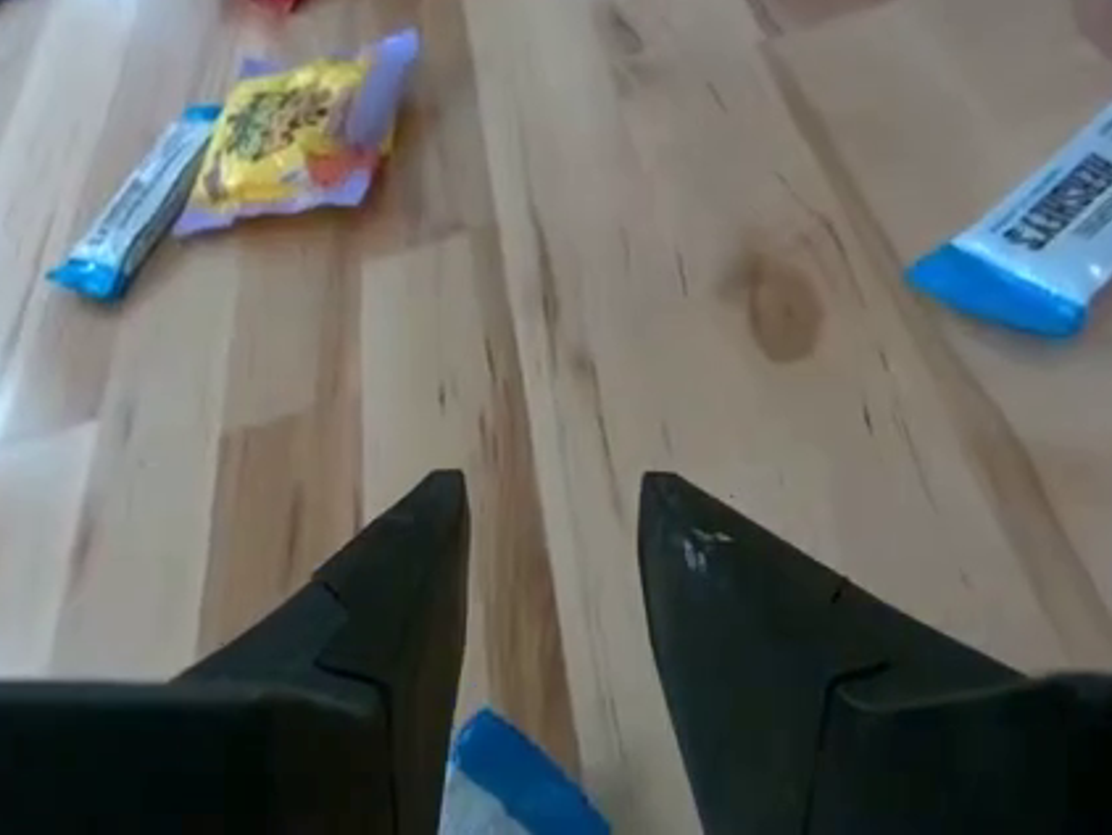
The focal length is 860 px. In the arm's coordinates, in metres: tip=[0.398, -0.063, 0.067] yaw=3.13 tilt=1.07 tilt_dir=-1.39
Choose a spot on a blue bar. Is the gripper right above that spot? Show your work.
Blue bar: pixel (504, 791)
Where the gripper would land: (661, 698)
Error right in the picture ~ -0.027 m
Error up in the picture ~ -0.017 m
Picture right, in the arm's axes = (cos(yaw), sin(yaw)) = (cos(3.13), sin(3.13)) = (-1.000, 0.012)
Picture up, in the arm's axes = (-sin(yaw), cos(yaw)) = (-0.012, -1.000)
Move = error right * picture right + error up * picture up = -0.027 * (-1.000, 0.012) + (-0.017) * (-0.012, -1.000) = (0.027, 0.017) m
New position = tip + move = (0.398, -0.063) + (0.027, 0.017) = (0.425, -0.046) m
Distance to move = sqrt(0.027**2 + 0.017**2) = 0.032 m
Lined up (within 0.02 m)? 0.032 >= 0.02, so no
